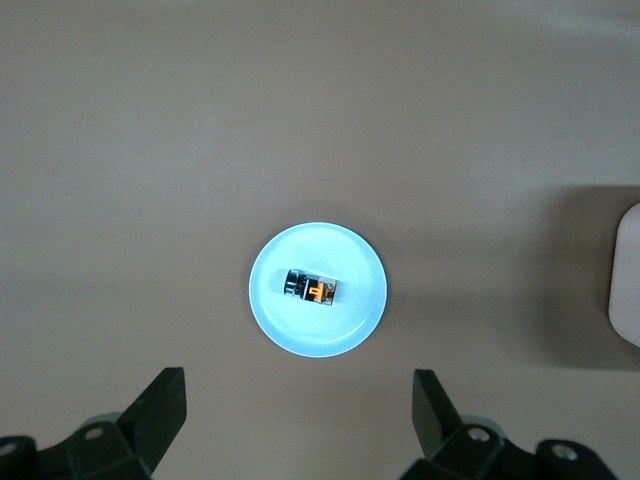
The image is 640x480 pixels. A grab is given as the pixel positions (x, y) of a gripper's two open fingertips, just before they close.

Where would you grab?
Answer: [[306, 302], [315, 266]]

